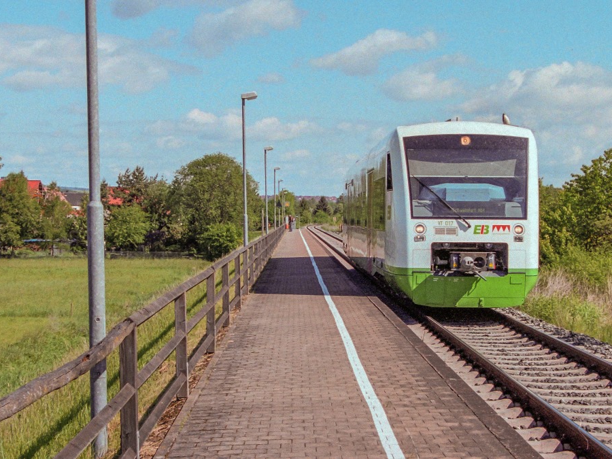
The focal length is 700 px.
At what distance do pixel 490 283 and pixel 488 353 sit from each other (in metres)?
2.42

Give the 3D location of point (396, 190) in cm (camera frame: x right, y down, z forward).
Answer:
(161, -71, 1256)

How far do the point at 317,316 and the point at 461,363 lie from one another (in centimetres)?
426

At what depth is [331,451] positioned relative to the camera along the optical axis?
5460 millimetres

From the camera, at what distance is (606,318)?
1490cm

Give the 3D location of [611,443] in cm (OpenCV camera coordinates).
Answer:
(250, 175, 581)

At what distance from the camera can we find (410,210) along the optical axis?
12.2m

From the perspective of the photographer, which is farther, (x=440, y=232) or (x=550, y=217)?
(x=550, y=217)

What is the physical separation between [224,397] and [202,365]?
1.72 metres

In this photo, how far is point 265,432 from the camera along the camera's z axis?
5971 mm

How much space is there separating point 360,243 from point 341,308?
5.43 m

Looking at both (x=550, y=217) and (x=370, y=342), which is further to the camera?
(x=550, y=217)

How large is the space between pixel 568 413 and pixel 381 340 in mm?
4064

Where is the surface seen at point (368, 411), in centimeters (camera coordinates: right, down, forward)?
(59, 172, 662)

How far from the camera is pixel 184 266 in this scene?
66160 mm

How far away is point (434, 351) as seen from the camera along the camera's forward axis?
9.75 meters

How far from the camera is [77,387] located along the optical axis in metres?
9.52

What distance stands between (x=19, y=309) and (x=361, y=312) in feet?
88.1

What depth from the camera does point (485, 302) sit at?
11981mm

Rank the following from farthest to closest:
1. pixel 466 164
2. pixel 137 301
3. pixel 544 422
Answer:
pixel 137 301 → pixel 466 164 → pixel 544 422

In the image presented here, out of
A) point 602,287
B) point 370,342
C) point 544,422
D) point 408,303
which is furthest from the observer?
point 602,287

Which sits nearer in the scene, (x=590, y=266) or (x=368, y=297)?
(x=368, y=297)

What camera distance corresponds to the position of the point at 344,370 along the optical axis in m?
8.44
